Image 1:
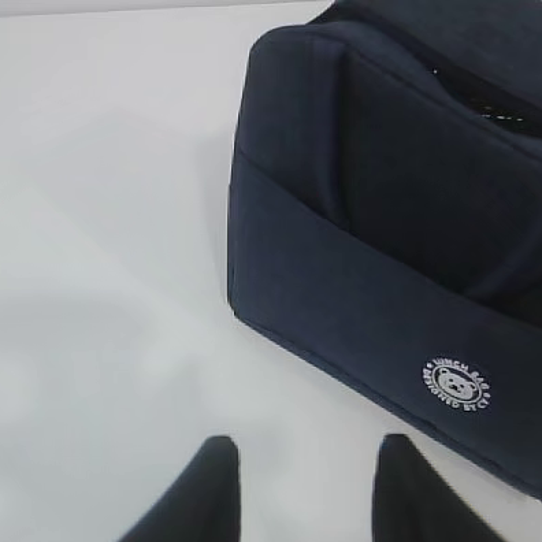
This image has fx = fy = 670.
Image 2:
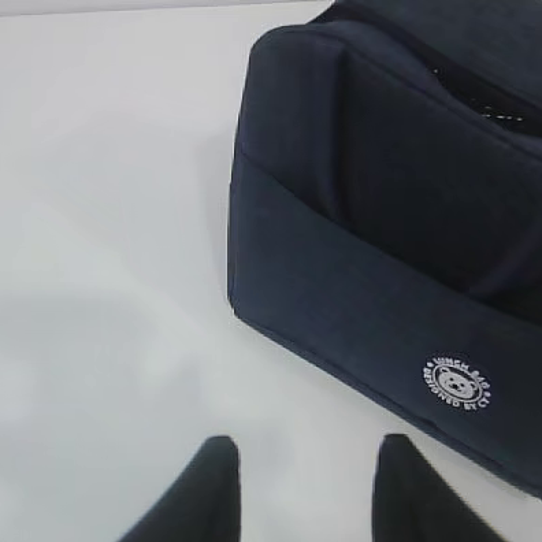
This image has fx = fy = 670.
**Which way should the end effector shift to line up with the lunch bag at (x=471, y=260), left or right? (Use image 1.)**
right

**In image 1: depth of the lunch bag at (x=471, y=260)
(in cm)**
18.4 cm

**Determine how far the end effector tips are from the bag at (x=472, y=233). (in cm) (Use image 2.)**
9.1 cm

